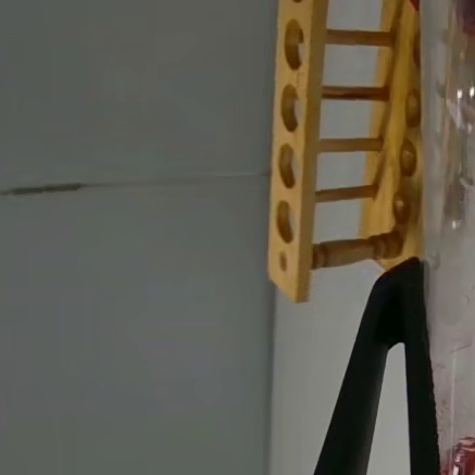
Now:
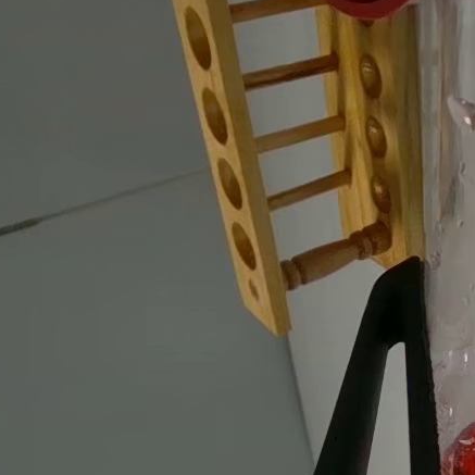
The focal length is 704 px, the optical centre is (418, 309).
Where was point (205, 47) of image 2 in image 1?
[296, 53]
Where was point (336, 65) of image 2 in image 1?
[386, 96]
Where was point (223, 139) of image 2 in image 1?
[292, 128]
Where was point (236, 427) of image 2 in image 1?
[206, 421]
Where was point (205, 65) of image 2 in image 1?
[294, 67]
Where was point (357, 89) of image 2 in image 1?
[399, 118]
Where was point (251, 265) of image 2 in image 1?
[287, 240]
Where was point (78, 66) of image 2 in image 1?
[153, 63]
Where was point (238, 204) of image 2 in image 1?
[290, 184]
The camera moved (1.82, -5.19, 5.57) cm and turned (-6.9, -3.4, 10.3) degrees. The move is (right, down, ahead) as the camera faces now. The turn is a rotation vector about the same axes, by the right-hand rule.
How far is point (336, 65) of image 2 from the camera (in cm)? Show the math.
Match in image 1: (386, 96)
Lens distortion: small
Corrected for the turn = (386, 96) rotated by (6.9, 3.4, -10.3) degrees = (380, 7)
Parallax in y = 7 − 65 = -58 px
Pixels from centre = 7 − 309 = -302 px
Depth = (focal length × move down − pixels from centre × move ahead) / parallax = (704 × (-5.19) − (-302) × 5.57) / (-58) = (-3653.76 − (-1682.14)) / (-58) = -1971.62 / (-58) = 34.0 cm
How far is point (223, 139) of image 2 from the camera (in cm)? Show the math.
Match in image 1: (292, 128)
Lens distortion: small
Corrected for the turn = (292, 128) rotated by (6.9, 3.4, -10.3) degrees = (292, 60)
Parallax in y = 60 − 139 = -79 px
Pixels from centre = 60 − 309 = -249 px
Depth = (focal length × move down − pixels from centre × move ahead) / parallax = (704 × (-5.19) − (-249) × 5.57) / (-79) = (-3653.76 − (-1386.93)) / (-79) = -2266.83 / (-79) = 28.7 cm
